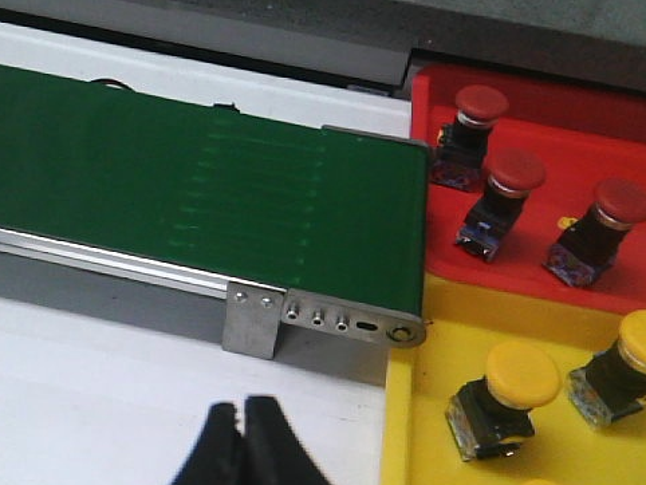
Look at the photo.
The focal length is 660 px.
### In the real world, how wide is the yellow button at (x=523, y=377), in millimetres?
Roughly 36 mm

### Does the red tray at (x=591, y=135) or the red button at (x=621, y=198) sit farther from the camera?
The red tray

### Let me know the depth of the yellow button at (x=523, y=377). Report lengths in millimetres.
Roughly 332 mm

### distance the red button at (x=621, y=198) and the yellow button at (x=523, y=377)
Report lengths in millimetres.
Roughly 165 mm

